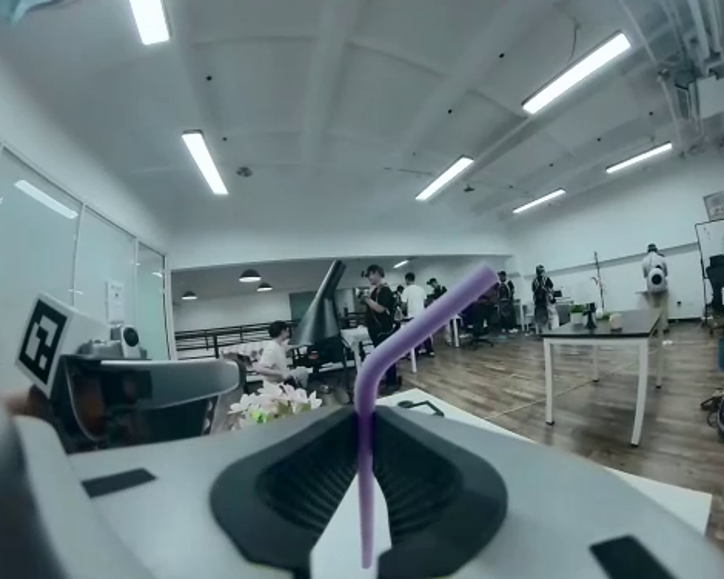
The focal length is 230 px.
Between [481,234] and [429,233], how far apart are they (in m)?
1.601

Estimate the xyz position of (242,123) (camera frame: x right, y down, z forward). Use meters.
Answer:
(-1.646, -2.264, 2.638)

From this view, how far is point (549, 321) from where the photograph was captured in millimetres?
3829

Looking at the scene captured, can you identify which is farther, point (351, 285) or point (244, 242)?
point (351, 285)

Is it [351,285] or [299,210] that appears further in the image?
[351,285]

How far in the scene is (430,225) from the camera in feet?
17.327

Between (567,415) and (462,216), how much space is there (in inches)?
203.18

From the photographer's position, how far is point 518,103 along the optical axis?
2329mm

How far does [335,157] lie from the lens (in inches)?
144.91

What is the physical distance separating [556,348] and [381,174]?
14.897ft

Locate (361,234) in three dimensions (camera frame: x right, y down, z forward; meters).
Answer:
(-0.020, -1.148, 4.815)

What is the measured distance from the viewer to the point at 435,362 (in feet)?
12.239

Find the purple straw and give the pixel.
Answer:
(422, 328)

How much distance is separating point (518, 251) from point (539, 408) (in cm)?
473.0

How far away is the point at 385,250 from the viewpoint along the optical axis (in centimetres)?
490.9

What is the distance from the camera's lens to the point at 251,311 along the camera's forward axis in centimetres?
561.5

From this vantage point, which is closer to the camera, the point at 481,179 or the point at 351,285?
the point at 481,179

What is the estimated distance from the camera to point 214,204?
3.965 m
